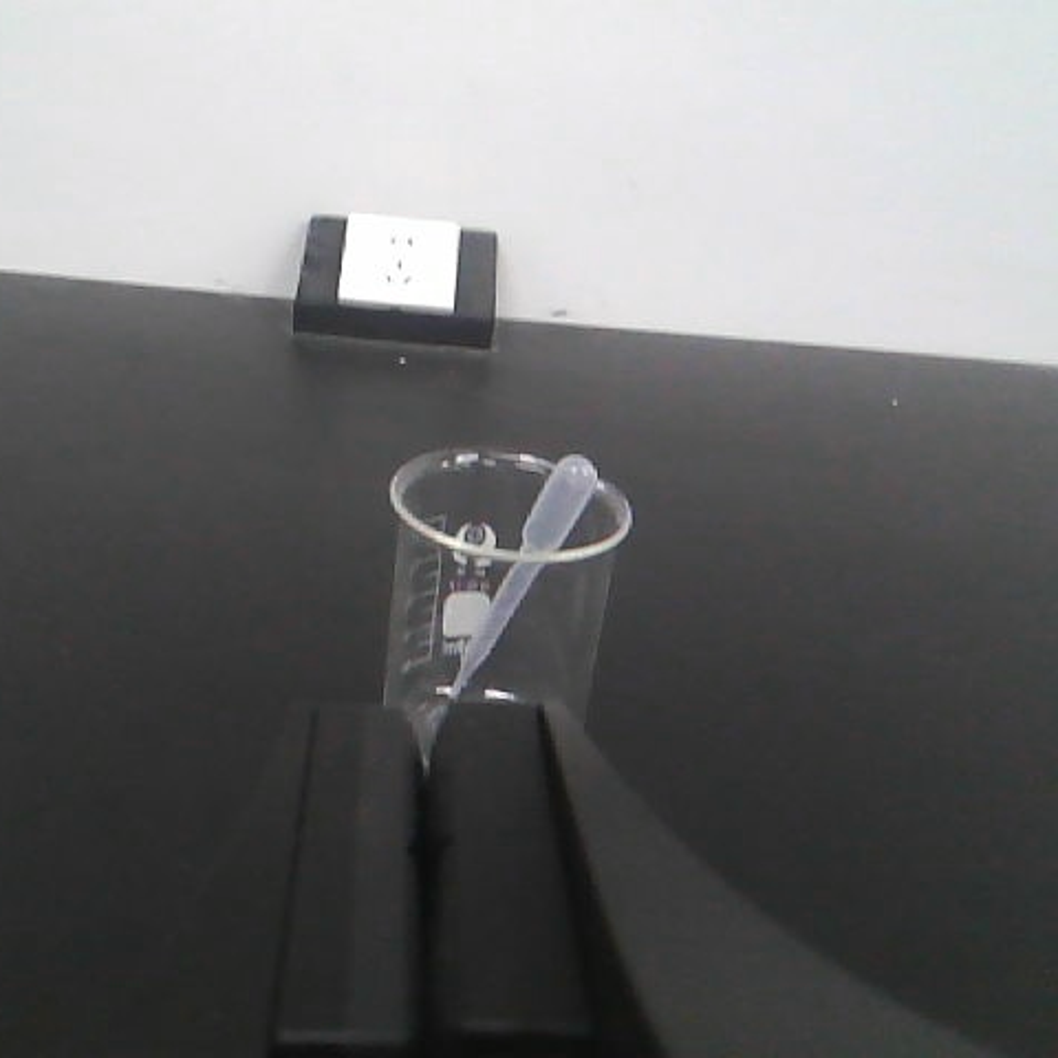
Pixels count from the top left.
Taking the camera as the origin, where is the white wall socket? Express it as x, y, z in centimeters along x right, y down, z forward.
(-1.8, -17.4, 80.4)
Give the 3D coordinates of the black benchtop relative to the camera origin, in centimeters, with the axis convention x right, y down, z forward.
(-16.6, 1.5, 49.5)
